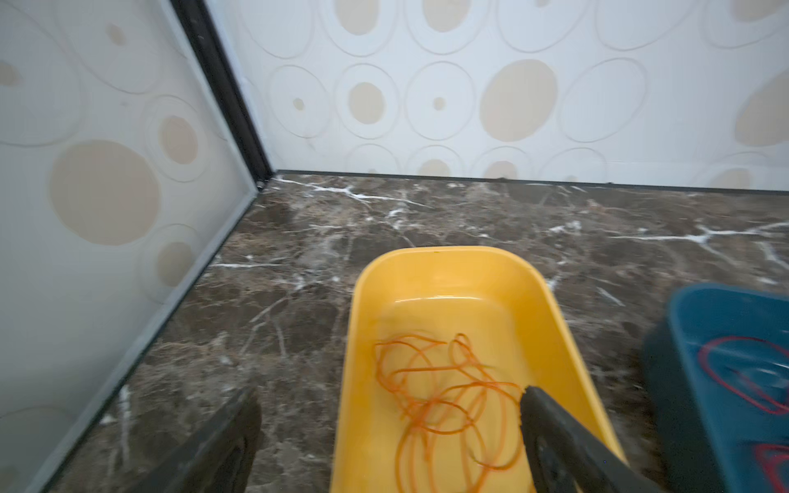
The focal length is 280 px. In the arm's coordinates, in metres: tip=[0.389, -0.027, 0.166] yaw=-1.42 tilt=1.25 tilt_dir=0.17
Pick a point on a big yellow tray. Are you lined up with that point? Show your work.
Big yellow tray: pixel (439, 291)
Where the gripper would land if lowered straight down: (399, 479)
Gap right in the picture ≈ 0.048 m
Gap up in the picture ≈ 0.143 m
Picture right, in the arm's axes = (cos(yaw), sin(yaw)) = (cos(-1.42), sin(-1.42)) = (0.150, -0.989)
Picture up, in the arm's axes = (-sin(yaw), cos(yaw)) = (0.989, 0.150)
Move = gap right × picture right + gap up × picture up = 0.048 × (0.150, -0.989) + 0.143 × (0.989, 0.150) = (0.149, -0.026) m
Goal = tip + move = (0.389, -0.027) + (0.149, -0.026) = (0.538, -0.053) m
Distance to move = √(0.149² + (-0.026)²) = 0.151 m
Lined up (within 0.02 m)? 0.151 ≥ 0.02, so no
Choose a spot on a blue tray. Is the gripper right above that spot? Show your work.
Blue tray: pixel (688, 399)
Where the gripper would land if lowered straight down: (399, 479)
Gap right in the picture ≈ 0.188 m
Gap up in the picture ≈ 0.028 m
Picture right, in the arm's axes = (cos(yaw), sin(yaw)) = (cos(-1.42), sin(-1.42)) = (0.150, -0.989)
Picture up, in the arm's axes = (-sin(yaw), cos(yaw)) = (0.989, 0.150)
Move = gap right × picture right + gap up × picture up = 0.188 × (0.150, -0.989) + 0.028 × (0.989, 0.150) = (0.056, -0.182) m
Goal = tip + move = (0.389, -0.027) + (0.056, -0.182) = (0.445, -0.209) m
Distance to move = √(0.056² + (-0.182)²) = 0.190 m
Lined up (within 0.02 m)? 0.190 ≥ 0.02, so no
